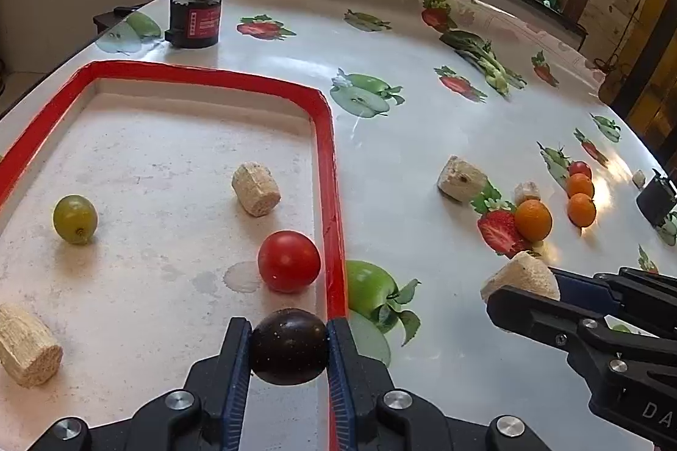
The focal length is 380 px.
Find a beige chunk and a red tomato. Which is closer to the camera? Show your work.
Beige chunk: at (29, 353), depth ≈ 12.2 cm
Red tomato: at (290, 262), depth ≈ 18.6 cm
Compare the depths: 12.2 < 18.6
Answer: beige chunk
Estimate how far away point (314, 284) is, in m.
0.207
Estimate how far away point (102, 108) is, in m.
0.272
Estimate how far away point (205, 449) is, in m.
0.069
